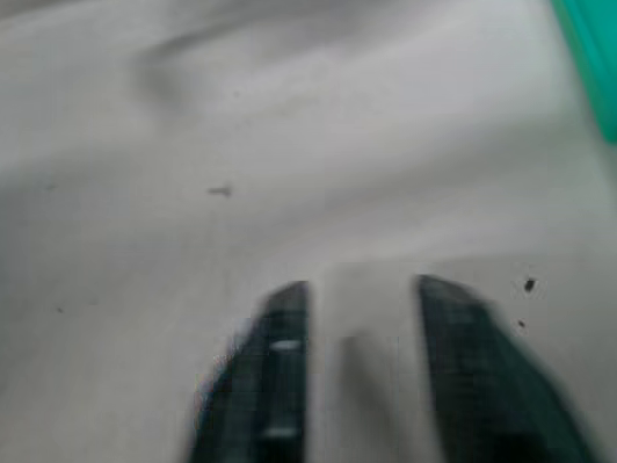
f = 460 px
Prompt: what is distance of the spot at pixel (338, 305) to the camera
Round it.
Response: In this image, the depth of the spot at pixel (338, 305) is roughly 12 centimeters.

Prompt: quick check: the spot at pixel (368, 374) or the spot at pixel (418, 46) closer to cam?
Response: Looking at the spot at pixel (368, 374) and the spot at pixel (418, 46), what sits nearer the lens is the spot at pixel (368, 374).

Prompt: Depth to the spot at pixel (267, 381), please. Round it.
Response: The estimated depth of the spot at pixel (267, 381) from the camera is 7 centimeters.

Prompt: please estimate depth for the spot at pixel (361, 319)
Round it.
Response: The spot at pixel (361, 319) has a depth from the camera of 11 centimeters.

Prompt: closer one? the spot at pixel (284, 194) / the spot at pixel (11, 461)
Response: Measured from the camera, the closer of the spot at pixel (284, 194) and the spot at pixel (11, 461) is the spot at pixel (11, 461).

